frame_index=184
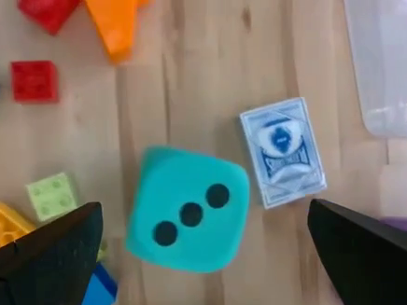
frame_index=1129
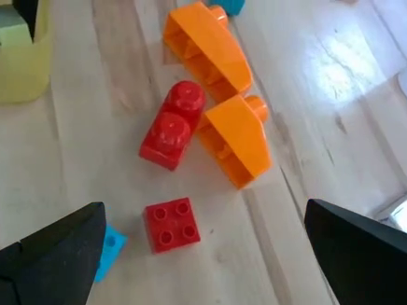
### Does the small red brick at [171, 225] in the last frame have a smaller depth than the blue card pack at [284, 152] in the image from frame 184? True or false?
True.

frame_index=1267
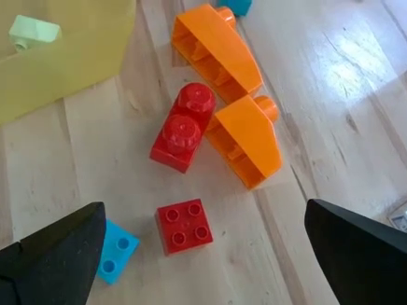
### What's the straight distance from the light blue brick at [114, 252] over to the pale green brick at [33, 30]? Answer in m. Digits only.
0.174

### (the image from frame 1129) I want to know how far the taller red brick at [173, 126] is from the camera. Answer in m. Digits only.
0.214

